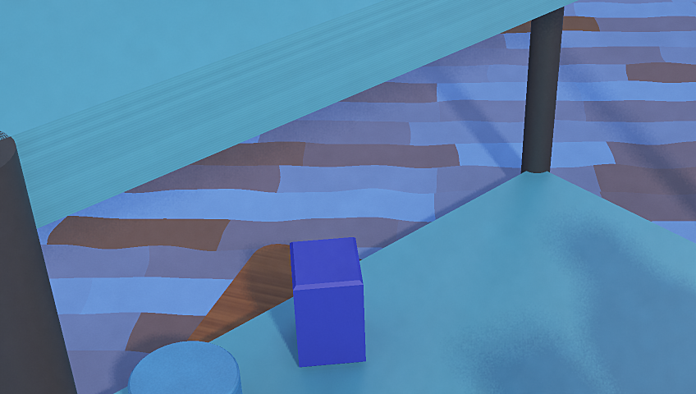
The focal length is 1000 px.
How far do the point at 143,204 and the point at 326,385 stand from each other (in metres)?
0.198

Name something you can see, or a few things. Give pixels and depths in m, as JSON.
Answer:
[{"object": "block", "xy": [328, 301], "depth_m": 0.402}]

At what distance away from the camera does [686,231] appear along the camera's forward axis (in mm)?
522

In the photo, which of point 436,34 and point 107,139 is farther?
point 436,34

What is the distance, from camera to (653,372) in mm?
411

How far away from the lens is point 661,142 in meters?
0.599

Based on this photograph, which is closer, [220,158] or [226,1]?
[226,1]

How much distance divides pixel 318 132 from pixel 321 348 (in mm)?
233

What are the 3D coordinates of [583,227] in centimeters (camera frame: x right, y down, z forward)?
(11.7, 1.5, 50.0)

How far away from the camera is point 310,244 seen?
0.421m

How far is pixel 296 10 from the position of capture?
0.575 ft

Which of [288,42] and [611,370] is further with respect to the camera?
[611,370]

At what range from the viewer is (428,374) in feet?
1.361

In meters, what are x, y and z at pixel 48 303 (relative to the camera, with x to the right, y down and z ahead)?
(-0.045, 0.016, 0.149)

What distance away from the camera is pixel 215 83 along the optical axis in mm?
160

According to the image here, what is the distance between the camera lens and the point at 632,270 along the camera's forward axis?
18.47 inches

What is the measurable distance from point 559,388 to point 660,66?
34.9cm

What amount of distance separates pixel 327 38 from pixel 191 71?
27 mm
